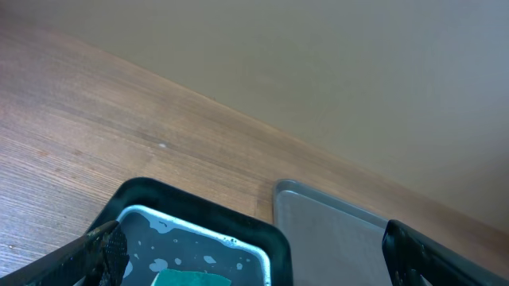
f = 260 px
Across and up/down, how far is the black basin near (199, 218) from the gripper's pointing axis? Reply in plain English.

Go 6.2 centimeters left and 12.9 centimeters down.

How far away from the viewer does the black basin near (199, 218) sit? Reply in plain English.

It's 28.6 centimeters away.

